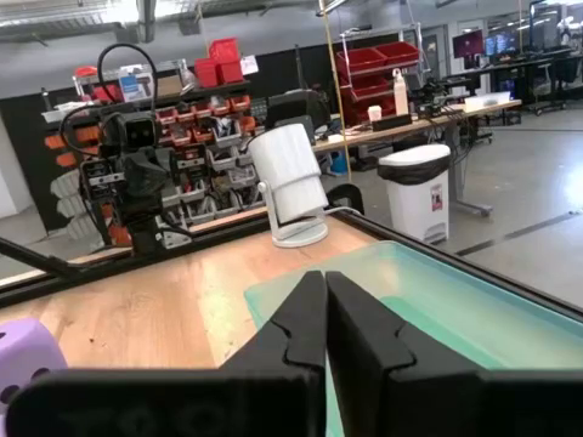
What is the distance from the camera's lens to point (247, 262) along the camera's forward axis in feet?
2.187

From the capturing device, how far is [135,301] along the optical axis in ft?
1.967

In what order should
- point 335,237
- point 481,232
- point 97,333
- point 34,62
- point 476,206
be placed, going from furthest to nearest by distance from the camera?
point 34,62 > point 476,206 > point 481,232 > point 335,237 > point 97,333

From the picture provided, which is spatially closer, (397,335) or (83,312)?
(397,335)

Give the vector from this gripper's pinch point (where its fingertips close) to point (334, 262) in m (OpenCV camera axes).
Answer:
(0.040, 0.030, 0.334)

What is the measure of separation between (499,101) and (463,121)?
256mm

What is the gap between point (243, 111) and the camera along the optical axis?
2.417m

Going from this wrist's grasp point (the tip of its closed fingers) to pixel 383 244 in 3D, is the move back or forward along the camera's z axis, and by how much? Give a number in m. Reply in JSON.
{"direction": "forward", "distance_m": 0.344}

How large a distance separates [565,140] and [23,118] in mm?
5405

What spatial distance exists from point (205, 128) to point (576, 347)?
2376mm

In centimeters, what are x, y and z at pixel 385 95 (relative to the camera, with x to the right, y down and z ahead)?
(82.1, -107.7, 346.7)

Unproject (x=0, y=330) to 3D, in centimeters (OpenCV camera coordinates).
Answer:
(-29.6, 11.4, 39.1)

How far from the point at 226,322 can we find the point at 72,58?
4942 millimetres

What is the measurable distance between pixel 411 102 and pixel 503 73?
111.09 inches

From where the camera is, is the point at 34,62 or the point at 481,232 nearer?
the point at 481,232

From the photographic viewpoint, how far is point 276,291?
0.416m

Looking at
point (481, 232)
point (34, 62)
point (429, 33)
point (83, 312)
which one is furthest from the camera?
point (429, 33)

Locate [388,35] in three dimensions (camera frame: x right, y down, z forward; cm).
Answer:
(113.6, -215.4, 466.5)

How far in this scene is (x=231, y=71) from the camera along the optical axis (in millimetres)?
2401

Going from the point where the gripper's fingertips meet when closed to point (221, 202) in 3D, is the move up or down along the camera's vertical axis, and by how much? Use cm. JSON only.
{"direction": "up", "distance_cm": 12.3}

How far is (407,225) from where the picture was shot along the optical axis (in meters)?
2.269

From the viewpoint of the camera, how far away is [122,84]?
2.330m

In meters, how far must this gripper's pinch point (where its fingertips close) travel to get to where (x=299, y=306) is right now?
0.029

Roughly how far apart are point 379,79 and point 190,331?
3.647m

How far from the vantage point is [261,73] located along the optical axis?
4282 millimetres

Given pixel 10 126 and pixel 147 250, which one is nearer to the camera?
pixel 147 250

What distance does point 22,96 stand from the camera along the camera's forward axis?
11.939 feet
